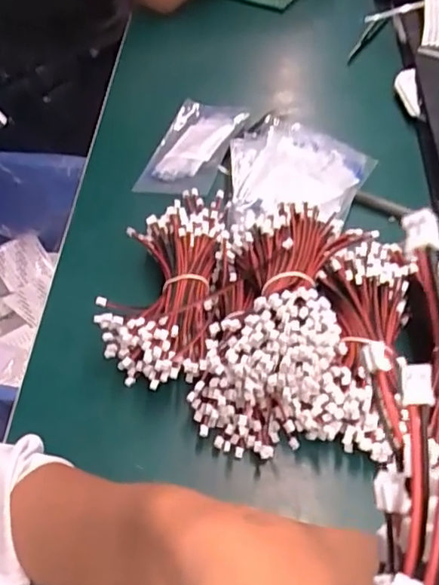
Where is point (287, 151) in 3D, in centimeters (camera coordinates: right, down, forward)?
(6.3, -13.3, 58.7)

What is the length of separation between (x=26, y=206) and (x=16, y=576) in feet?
2.231

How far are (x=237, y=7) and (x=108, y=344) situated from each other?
52.5cm

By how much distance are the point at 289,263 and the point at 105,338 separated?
149mm

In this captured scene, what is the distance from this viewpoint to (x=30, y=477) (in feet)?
0.975

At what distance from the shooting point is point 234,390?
41.5cm

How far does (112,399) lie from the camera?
0.454 metres

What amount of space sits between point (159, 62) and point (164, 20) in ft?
0.189

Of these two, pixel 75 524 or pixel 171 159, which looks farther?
pixel 171 159

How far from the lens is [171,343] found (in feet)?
1.409

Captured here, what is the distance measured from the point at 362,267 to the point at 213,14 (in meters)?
0.462

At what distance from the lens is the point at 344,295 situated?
0.462 m

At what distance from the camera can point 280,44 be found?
2.437 ft

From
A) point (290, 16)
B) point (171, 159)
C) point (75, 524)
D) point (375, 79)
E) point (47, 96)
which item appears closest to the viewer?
point (75, 524)

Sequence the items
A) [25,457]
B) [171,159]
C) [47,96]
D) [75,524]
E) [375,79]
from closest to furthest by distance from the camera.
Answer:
[75,524], [25,457], [171,159], [375,79], [47,96]

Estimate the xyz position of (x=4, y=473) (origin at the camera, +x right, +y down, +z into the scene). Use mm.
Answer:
(-116, 98, 300)

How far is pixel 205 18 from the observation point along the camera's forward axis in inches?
30.40

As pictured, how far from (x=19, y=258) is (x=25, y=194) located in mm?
104

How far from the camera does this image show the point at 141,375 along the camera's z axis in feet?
1.465

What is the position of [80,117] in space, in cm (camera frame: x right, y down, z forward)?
(-22.0, -27.3, 94.1)

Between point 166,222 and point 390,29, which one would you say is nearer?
point 166,222

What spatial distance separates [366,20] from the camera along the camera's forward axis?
28.71 inches

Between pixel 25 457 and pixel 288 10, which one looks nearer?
pixel 25 457
